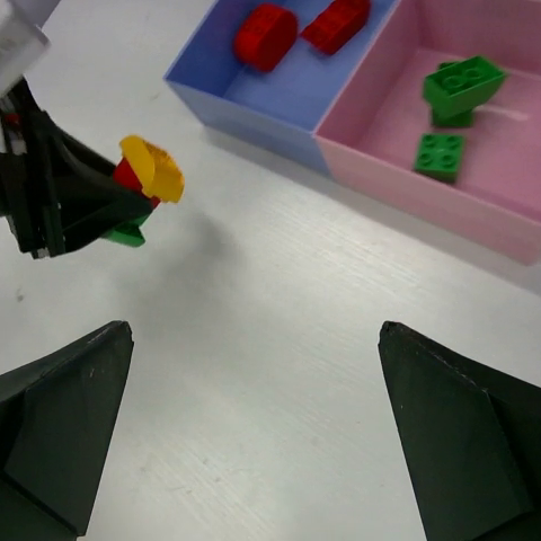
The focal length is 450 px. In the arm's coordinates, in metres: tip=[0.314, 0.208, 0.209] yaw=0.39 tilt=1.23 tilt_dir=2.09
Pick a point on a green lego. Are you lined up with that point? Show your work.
Green lego: pixel (438, 158)
Where the gripper would land if lowered vertically: (355, 386)
Error right in the image ~ 0.080 m
Error up in the image ~ 0.162 m
Image right, in the arm's axes = (cos(yaw), sin(yaw)) = (cos(0.39), sin(0.39)) = (0.925, 0.380)
Image up, in the arm's axes = (-sin(yaw), cos(yaw)) = (-0.380, 0.925)
Move = error right * image right + error up * image up = 0.080 * (0.925, 0.380) + 0.162 * (-0.380, 0.925) = (0.012, 0.180) m
Target = tip + move = (0.314, 0.208) + (0.012, 0.180) = (0.326, 0.388) m
Distance to move = sqrt(0.012**2 + 0.180**2) = 0.180 m
Lined up (within 0.02 m)? 0.180 >= 0.02, so no
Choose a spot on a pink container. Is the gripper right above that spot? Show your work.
Pink container: pixel (535, 140)
Where the gripper would land if lowered vertically: (355, 386)
Error right in the image ~ 0.151 m
Error up in the image ~ 0.173 m
Image right, in the arm's axes = (cos(yaw), sin(yaw)) = (cos(0.39), sin(0.39)) = (0.925, 0.380)
Image up, in the arm's axes = (-sin(yaw), cos(yaw)) = (-0.380, 0.925)
Move = error right * image right + error up * image up = 0.151 * (0.925, 0.380) + 0.173 * (-0.380, 0.925) = (0.074, 0.217) m
Target = tip + move = (0.314, 0.208) + (0.074, 0.217) = (0.388, 0.425) m
Distance to move = sqrt(0.074**2 + 0.217**2) = 0.229 m
Lined up (within 0.02 m)? 0.229 >= 0.02, so no
